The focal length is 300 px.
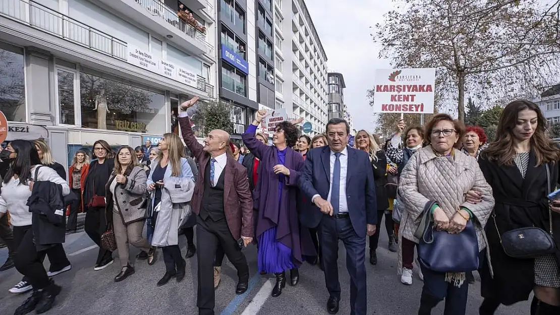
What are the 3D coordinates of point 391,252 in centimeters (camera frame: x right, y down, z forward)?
(182, 156, 482)

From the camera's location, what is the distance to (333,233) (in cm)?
287

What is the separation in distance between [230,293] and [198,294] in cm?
73

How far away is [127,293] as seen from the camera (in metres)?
3.52

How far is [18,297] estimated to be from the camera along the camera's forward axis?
11.3ft

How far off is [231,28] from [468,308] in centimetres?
2441

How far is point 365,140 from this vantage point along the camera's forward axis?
478 centimetres

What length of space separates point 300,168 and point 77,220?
6484 mm

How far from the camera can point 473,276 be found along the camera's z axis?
3.87 metres

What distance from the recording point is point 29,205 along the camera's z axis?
3092 millimetres

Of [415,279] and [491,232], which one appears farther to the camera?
[415,279]

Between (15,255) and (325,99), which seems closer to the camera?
(15,255)

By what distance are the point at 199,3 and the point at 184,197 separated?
61.9 ft

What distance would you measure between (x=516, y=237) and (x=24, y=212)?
455 centimetres

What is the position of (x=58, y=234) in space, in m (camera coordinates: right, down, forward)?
(-2.40, 0.83, 3.20)

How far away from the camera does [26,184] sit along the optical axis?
3.19 m

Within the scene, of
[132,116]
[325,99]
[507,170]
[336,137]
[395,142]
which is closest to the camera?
[507,170]

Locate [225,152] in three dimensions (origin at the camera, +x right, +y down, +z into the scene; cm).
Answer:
(-59, -5, 324)

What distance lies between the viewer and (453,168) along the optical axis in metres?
2.25

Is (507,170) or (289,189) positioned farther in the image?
(289,189)

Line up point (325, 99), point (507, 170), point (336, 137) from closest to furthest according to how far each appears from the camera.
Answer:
point (507, 170) → point (336, 137) → point (325, 99)

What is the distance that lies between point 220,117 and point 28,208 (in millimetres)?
14844

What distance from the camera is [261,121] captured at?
3.76 metres
